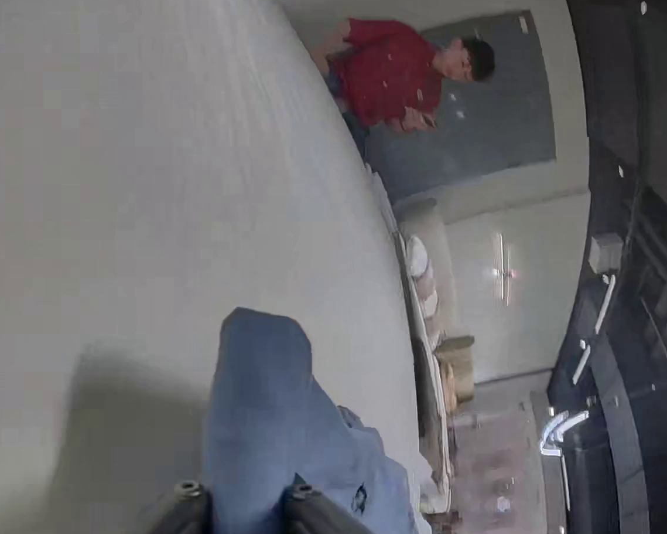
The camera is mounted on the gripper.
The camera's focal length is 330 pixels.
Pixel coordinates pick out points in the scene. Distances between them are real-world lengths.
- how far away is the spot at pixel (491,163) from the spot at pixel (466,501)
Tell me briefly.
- Roughly 6.93 meters.
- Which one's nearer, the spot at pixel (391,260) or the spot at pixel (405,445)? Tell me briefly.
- Looks like the spot at pixel (405,445).
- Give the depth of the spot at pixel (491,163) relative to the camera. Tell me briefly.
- About 3.04 meters.
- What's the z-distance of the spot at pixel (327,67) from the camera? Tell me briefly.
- 1.35 meters, roughly.
